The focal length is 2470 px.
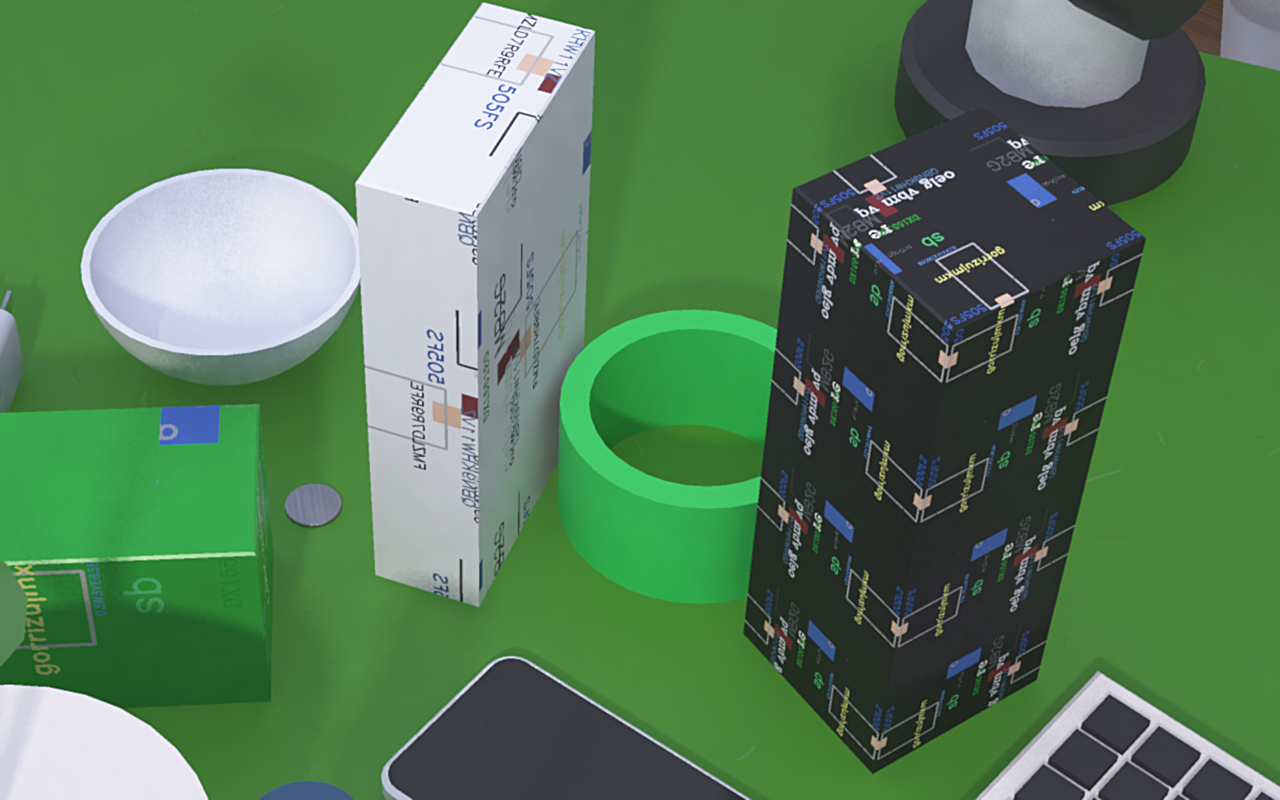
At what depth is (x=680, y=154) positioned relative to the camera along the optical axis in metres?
1.014

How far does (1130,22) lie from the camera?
0.927 m

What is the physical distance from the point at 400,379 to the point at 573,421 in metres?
0.082

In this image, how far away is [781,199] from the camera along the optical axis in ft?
3.270

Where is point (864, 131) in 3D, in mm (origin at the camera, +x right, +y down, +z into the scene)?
(94, -112, 1030)

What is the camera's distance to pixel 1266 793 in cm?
78.0

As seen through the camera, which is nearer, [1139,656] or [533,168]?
[533,168]

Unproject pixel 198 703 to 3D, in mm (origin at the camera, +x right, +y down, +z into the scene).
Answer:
(-143, 99, 803)

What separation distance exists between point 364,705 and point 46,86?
1.168 feet

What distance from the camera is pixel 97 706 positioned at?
0.665m

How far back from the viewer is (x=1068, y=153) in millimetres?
974

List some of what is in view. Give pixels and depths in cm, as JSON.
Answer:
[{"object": "bowl", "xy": [223, 274], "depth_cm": 94.2}]

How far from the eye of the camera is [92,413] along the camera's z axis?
79.3cm

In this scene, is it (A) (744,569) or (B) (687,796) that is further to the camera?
(A) (744,569)

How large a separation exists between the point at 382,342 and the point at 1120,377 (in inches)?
12.19

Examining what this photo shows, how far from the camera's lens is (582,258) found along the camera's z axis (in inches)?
33.13

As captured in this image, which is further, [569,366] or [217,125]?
[217,125]

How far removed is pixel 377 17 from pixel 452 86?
329mm
